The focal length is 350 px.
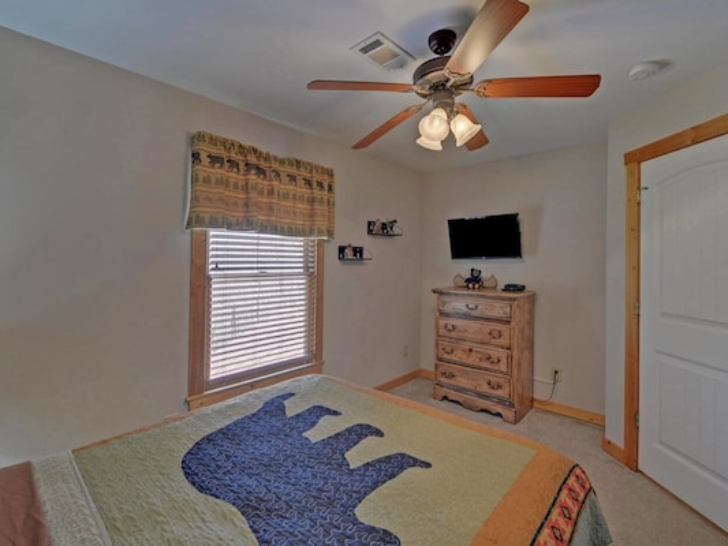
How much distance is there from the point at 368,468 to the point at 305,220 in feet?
6.87

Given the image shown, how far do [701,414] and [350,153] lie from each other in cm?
316

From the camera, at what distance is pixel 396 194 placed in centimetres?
395

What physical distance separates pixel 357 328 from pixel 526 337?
1625mm

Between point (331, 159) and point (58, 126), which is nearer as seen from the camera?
point (58, 126)

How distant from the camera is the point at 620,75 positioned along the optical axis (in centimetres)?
204

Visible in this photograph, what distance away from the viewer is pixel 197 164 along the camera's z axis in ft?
7.48

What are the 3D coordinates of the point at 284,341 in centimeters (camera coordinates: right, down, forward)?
(-64, 56, 288)

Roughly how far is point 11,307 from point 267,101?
184 cm

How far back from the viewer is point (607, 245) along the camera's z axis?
107 inches

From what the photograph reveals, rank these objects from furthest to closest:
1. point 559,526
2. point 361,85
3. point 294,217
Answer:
point 294,217
point 361,85
point 559,526

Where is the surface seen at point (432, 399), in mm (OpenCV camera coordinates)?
(704, 1296, 3623)

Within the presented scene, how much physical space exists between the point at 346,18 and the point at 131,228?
1632 millimetres

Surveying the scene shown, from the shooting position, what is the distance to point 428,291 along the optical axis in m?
4.30

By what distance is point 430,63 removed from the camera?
5.43 ft

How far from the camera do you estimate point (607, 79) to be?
2092 millimetres

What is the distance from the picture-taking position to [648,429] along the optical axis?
2.34m

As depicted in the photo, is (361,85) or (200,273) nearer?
(361,85)

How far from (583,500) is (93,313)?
7.90 ft

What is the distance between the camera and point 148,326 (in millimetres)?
2152

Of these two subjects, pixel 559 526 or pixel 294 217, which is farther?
pixel 294 217

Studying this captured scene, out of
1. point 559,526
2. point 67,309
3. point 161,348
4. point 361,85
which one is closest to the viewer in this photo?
point 559,526

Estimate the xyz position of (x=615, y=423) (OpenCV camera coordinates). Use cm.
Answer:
(187, 112, 261)
